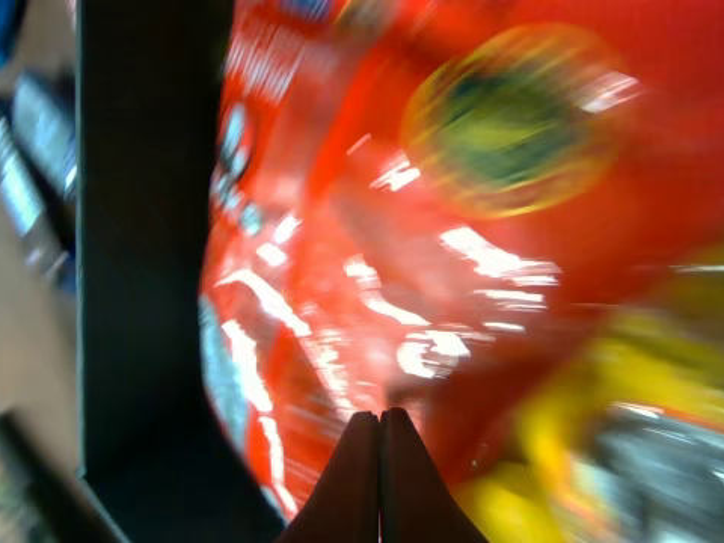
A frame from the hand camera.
less depth (the surface at (157, 515) vs the surface at (79, 513)):
surface at (157, 515)
far object the surface at (207, 420) vs the surface at (204, 166):
surface at (207, 420)
camera-to-surface at (18, 325) distance (mm):
428
the surface at (201, 512) depth from viewpoint (mm):
145
the surface at (311, 211) distance from lens (mm):
112
range the surface at (79, 513) to the surface at (207, 420) (mm):
339
